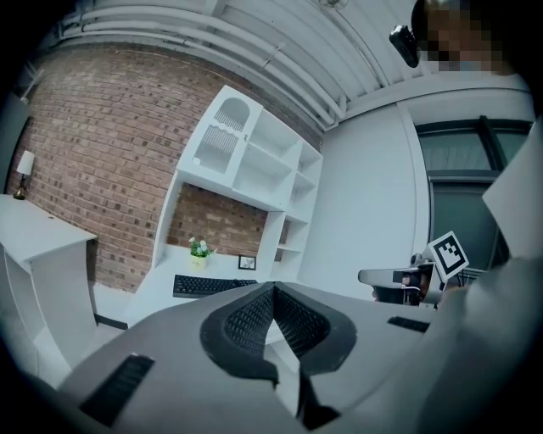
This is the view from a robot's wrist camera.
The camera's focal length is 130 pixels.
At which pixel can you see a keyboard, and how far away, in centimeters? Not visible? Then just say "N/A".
x=214, y=286, 50.2 cm
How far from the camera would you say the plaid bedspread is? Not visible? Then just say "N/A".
N/A
